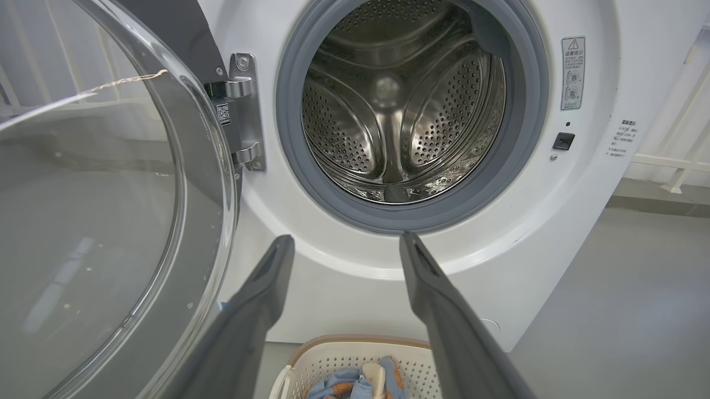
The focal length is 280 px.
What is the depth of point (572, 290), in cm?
70.7
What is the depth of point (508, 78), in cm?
32.0
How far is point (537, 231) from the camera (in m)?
0.381
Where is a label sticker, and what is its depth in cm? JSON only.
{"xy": [573, 43], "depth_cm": 27.6}
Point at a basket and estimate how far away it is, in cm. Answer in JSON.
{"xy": [334, 352], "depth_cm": 43.2}
